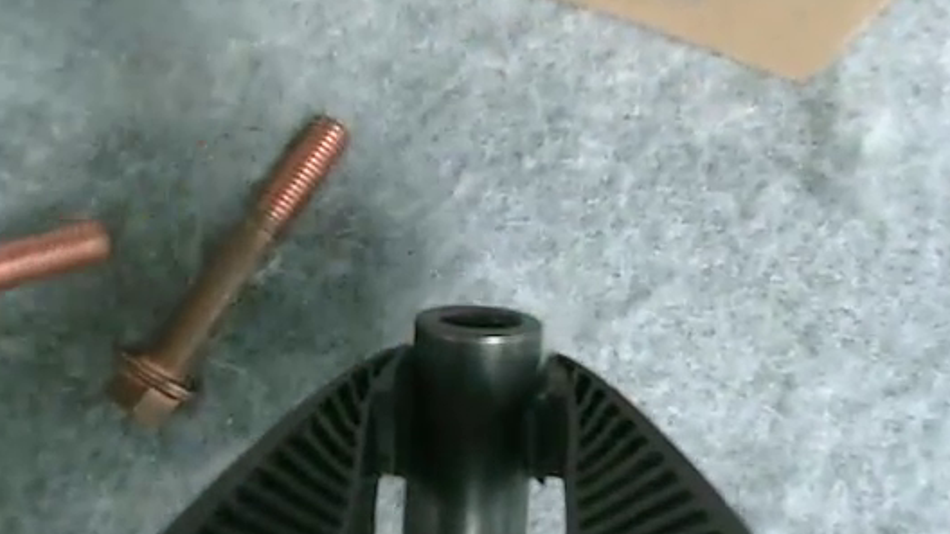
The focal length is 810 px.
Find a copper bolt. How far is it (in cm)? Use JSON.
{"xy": [153, 382], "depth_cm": 16.4}
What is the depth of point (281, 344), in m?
0.176
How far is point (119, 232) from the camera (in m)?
0.180
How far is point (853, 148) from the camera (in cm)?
19.4
